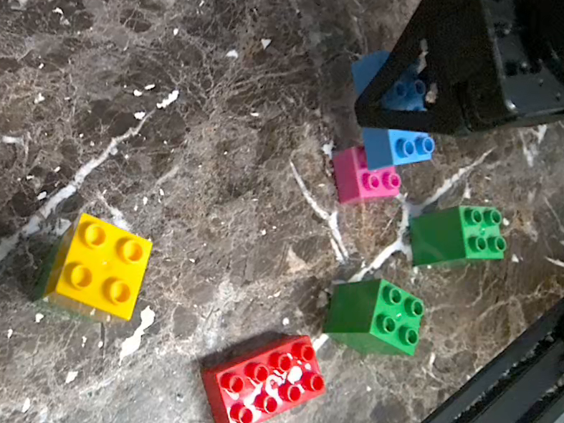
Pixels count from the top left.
Depth of pixel 461,100 from the viewer? (Unit: millimeters) -> About 256 millimetres.
How far away from the viewer does pixel 348,287 sit? (Unit: millimeters) -> About 322 millimetres.
From where this photo was taken, how far away is pixel 173,416? (Unit: millimeters) -> About 253 millimetres.
What's the depth to pixel 24,338? (Unit: millimeters) -> About 216 millimetres.
Estimate how far from the lens pixel 90,51 is. (Unit: millimeters) -> About 271 millimetres.
How far is pixel 433,323 from where the picture was taken? (Unit: millimeters) -> About 374 millimetres.
what is distance of pixel 110,219 to the camera
(Unit: millimeters) -> About 256 millimetres.
